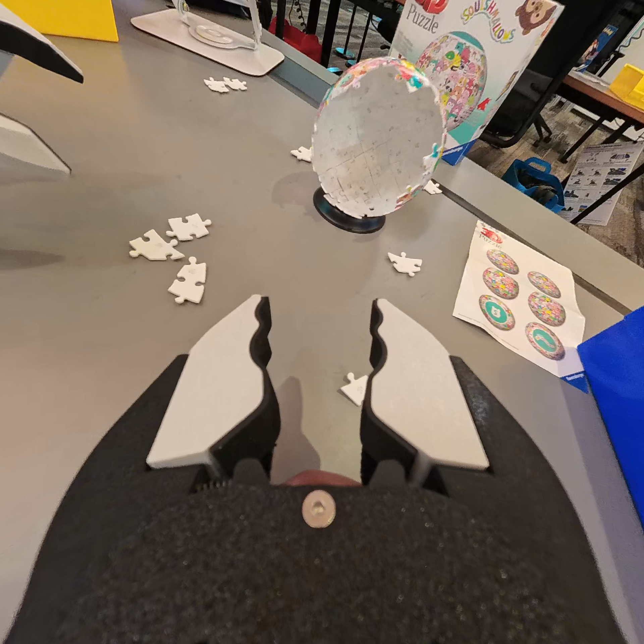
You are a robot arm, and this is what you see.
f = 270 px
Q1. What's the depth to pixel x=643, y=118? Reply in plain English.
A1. Looking through the camera, pixel x=643, y=118 is about 53.4 in away.

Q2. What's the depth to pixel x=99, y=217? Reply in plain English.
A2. Looking through the camera, pixel x=99, y=217 is about 9.0 in away.

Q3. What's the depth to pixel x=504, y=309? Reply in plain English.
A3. Looking through the camera, pixel x=504, y=309 is about 11.8 in away.

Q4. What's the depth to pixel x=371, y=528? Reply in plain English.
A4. Looking through the camera, pixel x=371, y=528 is about 1.8 in away.

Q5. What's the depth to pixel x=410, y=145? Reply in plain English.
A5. Looking through the camera, pixel x=410, y=145 is about 9.6 in away.

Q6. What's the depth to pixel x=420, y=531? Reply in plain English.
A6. Looking through the camera, pixel x=420, y=531 is about 1.8 in away.

